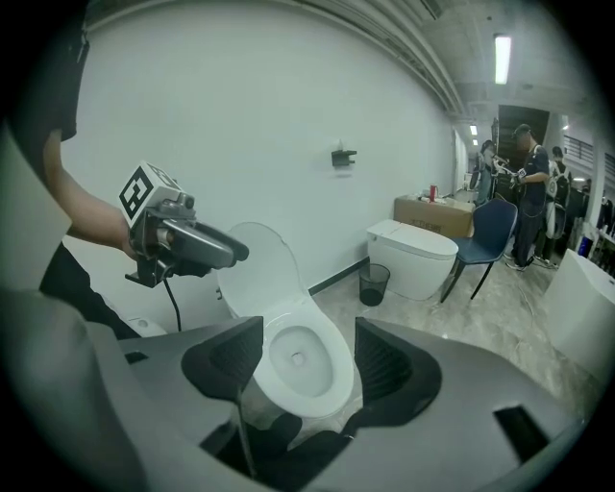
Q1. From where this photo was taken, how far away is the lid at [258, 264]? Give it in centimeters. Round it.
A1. 61 centimeters

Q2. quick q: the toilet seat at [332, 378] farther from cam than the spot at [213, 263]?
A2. yes

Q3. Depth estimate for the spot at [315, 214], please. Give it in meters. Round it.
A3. 1.02 meters

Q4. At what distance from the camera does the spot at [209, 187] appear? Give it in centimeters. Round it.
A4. 64 centimeters

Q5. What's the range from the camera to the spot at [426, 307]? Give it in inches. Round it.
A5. 36 inches

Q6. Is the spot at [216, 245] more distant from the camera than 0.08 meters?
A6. yes

